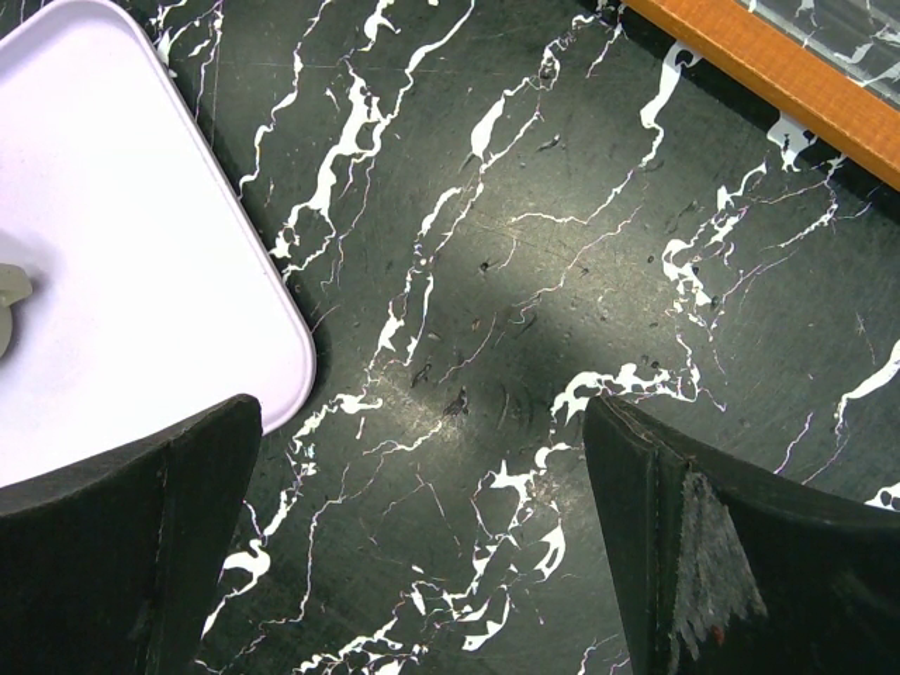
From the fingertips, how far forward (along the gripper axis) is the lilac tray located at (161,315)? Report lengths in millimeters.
The lilac tray located at (161,315): 102 mm.
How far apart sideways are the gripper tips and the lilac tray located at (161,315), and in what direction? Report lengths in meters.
Close to 0.132 m left.
